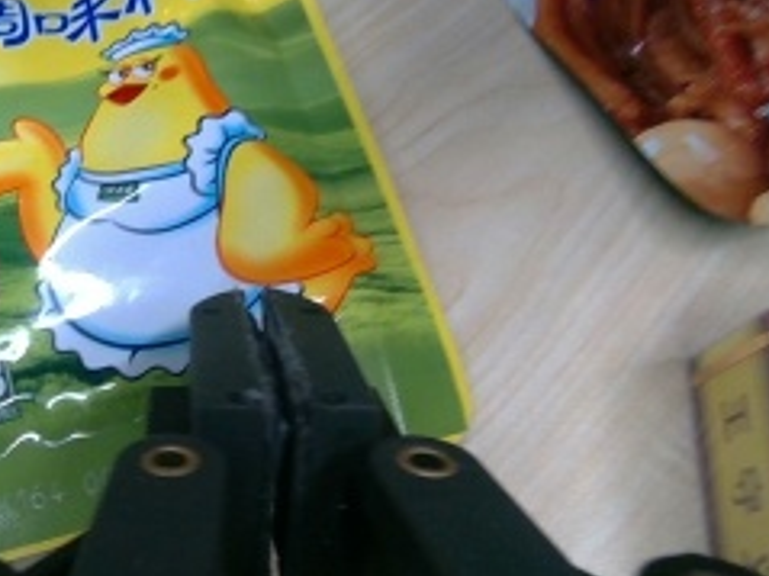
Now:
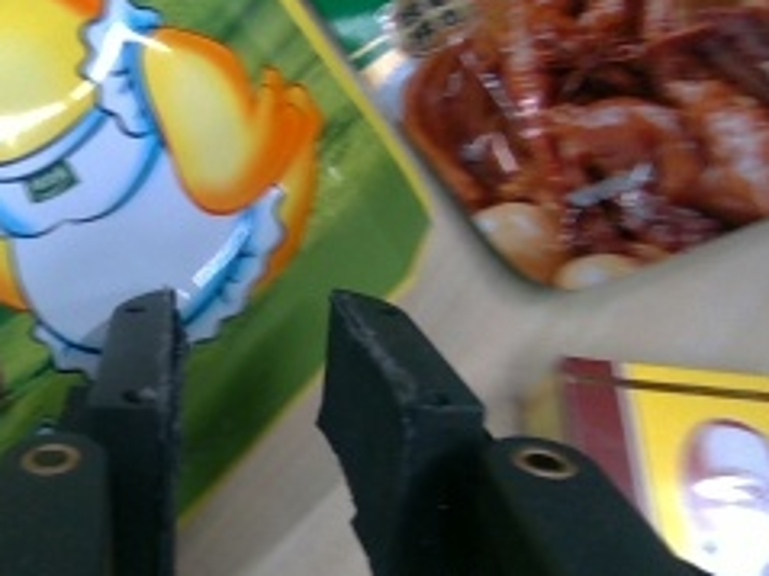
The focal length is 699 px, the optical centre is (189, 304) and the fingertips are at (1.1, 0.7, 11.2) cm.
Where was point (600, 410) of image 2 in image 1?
out of view
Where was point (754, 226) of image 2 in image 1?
out of view
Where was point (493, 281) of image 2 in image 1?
[657, 218]
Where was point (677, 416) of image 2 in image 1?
out of view
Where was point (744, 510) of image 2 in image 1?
out of view
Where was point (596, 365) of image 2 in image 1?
out of view
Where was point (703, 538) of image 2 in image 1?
out of view
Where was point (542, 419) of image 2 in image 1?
[730, 388]
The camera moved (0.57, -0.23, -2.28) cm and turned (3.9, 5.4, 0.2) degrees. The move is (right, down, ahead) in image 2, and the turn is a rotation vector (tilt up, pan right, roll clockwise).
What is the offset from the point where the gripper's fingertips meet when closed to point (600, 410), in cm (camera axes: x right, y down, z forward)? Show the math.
In image 1: out of view, so can't triangulate
Depth by eye ~ 13.1 cm
Right of the camera = (x - centre x) * depth / focal length = (600 - 189) * 13.1 / 699 = 7.7 cm
Down from the camera = (y - centre y) * depth / focal length = (410 - 304) * 13.1 / 699 = 2.0 cm
Offset = (right, down, depth) - fingertips = (7.7, 2.0, 13.1) - (1.1, 0.7, 11.2) = (6.6, 1.3, 1.9) cm
Between the fingers? no
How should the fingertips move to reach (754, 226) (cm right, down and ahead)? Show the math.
In image 1: out of view, so can't triangulate
Depth by eye ~ 17.8 cm
Right of the camera ~ 14.6 cm
Down from the camera ~ -2.0 cm
Offset = (right, down, depth) - fingertips = (14.6, -2.0, 17.8) - (1.1, 0.7, 11.2) = (13.5, -2.7, 6.6) cm
Between the fingers? no
